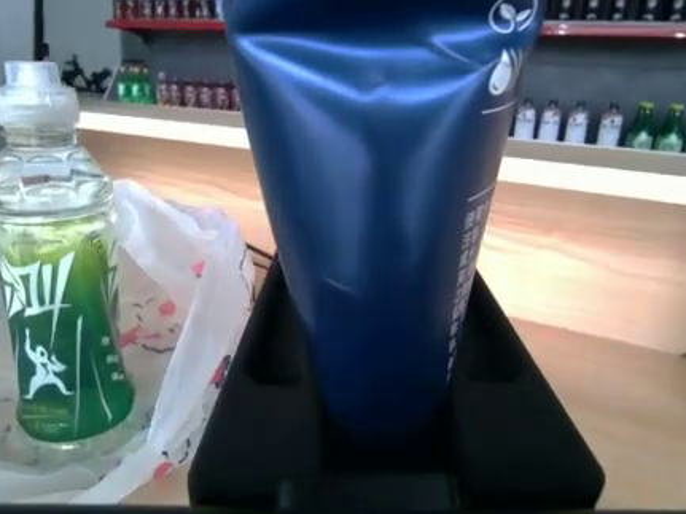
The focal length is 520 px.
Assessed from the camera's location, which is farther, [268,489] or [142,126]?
[142,126]

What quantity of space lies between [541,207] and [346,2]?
495 mm

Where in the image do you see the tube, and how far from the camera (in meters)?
(368, 167), 0.054 meters

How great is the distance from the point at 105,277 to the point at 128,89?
1995 mm

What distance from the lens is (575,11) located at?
159.2cm

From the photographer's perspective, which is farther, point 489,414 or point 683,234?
point 683,234

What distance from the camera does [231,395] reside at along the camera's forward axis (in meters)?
0.077

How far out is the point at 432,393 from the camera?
7.7 cm

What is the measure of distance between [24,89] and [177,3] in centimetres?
191.7

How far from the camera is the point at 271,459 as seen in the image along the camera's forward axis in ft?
0.222

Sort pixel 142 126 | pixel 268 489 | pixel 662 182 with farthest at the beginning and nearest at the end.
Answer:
pixel 142 126 > pixel 662 182 > pixel 268 489

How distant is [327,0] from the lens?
0.048 m

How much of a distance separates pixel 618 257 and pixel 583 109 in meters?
1.325

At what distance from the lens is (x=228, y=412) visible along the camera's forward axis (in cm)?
7.4

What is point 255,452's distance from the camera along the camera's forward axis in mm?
69

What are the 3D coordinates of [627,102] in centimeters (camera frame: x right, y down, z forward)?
(89.6, -48.7, 165.1)

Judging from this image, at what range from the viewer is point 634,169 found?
409 mm

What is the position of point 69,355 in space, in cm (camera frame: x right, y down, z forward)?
(-16.1, 5.8, 30.3)
